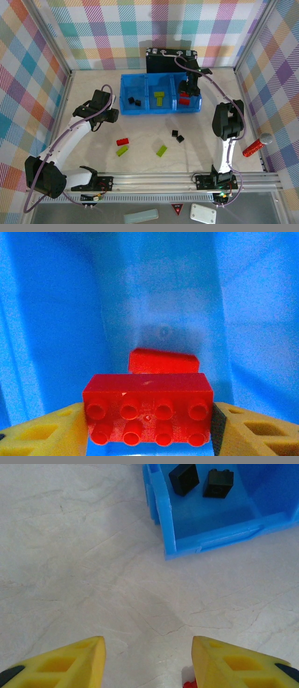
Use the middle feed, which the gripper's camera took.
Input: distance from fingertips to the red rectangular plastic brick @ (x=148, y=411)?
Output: 0.007 meters
